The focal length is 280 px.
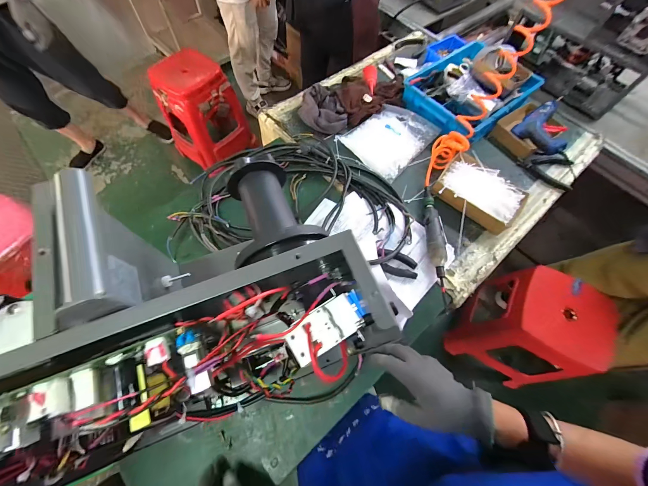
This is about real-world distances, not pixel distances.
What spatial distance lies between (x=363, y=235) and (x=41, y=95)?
171.0cm

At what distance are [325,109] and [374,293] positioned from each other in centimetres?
75.4

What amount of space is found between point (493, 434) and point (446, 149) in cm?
68.0

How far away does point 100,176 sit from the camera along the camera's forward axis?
165.5 centimetres

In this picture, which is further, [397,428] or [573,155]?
[573,155]

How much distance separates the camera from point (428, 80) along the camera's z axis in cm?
90.4

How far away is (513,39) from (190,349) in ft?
4.51

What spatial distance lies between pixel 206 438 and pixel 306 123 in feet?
2.62

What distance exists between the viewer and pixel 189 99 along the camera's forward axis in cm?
126.9

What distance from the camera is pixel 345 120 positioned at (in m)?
0.84

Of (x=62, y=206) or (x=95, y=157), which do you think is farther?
(x=95, y=157)

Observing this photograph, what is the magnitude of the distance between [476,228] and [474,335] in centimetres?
69.4

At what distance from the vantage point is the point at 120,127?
5.873 feet

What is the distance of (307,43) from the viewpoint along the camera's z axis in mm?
1195

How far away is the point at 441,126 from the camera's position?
0.82m

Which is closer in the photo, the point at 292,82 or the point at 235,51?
the point at 235,51

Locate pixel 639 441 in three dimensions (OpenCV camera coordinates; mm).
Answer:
(1290, 811, 1129)

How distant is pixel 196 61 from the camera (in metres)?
1.26

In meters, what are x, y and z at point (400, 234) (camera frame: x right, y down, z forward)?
(0.186, -0.021, 0.672)

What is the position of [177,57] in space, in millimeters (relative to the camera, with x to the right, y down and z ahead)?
(-665, -839, 1251)

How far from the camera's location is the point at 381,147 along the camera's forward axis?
2.554 ft

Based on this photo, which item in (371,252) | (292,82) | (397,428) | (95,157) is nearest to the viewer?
(397,428)

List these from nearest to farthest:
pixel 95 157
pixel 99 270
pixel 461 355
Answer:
pixel 99 270 < pixel 461 355 < pixel 95 157
